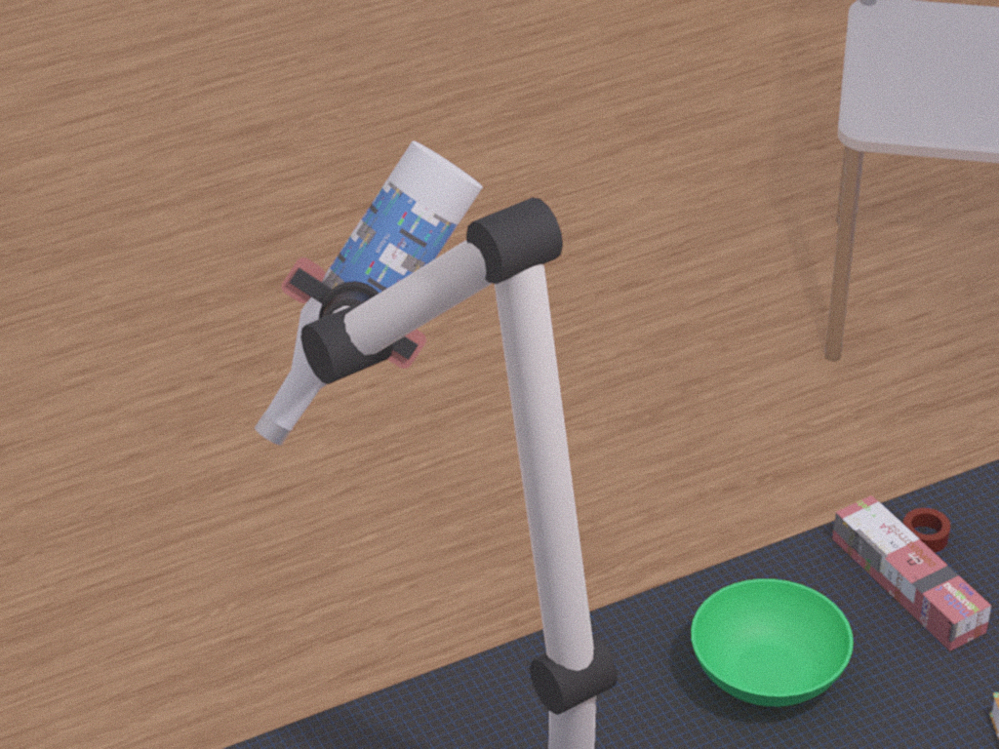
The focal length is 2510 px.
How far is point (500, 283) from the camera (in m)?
1.98
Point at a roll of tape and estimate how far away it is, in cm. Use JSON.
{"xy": [932, 522], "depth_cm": 258.8}
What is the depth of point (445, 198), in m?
2.25
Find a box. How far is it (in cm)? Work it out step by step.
Pixel: (911, 572)
Endpoints: (844, 508), (977, 635)
Size in the image = √((977 - 844)² + (635 - 508)²) = 184 px
Actual size ≈ 19.2 cm
Depth = focal length × actual size / size in the image = 2510 × 19.2 / 184 = 261.9 cm
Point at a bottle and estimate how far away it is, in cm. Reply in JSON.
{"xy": [380, 257], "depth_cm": 225.2}
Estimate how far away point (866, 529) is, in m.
2.54
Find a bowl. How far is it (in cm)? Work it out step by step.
Pixel: (772, 642)
Endpoints: (693, 642), (852, 642)
Size in the image = 852 - 693 = 159 px
Actual size ≈ 15.3 cm
Depth = focal length × actual size / size in the image = 2510 × 15.3 / 159 = 241.5 cm
